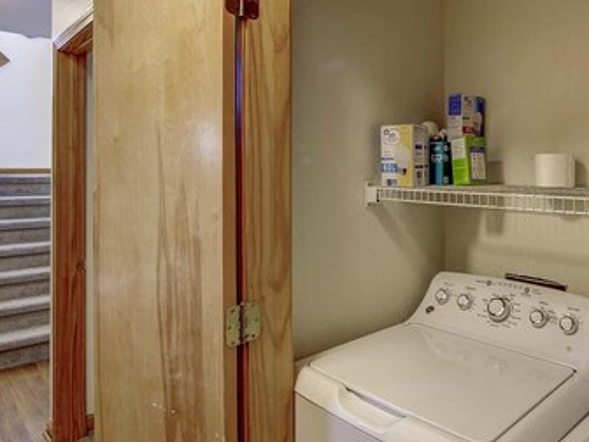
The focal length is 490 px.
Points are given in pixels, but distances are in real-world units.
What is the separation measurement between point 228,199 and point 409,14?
0.97m

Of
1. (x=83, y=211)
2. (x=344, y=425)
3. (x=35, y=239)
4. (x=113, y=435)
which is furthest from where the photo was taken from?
(x=35, y=239)

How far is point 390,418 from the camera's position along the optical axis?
100cm

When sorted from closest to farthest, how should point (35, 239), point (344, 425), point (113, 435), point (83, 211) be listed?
point (344, 425), point (113, 435), point (83, 211), point (35, 239)

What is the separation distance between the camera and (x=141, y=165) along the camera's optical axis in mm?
1313

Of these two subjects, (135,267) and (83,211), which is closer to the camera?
(135,267)

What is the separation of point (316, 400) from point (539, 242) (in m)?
0.83

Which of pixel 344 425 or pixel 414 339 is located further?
pixel 414 339

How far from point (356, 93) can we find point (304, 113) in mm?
209

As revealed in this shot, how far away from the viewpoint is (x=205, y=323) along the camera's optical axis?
3.69 feet

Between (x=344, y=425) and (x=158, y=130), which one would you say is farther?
(x=158, y=130)

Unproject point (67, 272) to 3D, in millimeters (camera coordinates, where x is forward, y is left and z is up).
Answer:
(2671, 1060, -244)

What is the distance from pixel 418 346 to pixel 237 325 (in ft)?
1.69

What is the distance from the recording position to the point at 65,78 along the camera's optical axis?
2526 millimetres

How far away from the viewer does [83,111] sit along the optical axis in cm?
261

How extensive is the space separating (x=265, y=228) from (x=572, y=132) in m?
0.95

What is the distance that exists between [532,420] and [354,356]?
19.7 inches

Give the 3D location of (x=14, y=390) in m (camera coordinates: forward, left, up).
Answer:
(3.46, 1.65, -1.03)

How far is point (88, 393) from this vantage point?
2799 millimetres

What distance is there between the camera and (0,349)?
3764 mm

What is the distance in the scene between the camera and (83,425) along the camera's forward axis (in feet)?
8.99

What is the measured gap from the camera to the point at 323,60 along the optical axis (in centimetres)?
138

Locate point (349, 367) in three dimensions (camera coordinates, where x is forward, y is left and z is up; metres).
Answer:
(1.21, -0.14, -0.36)
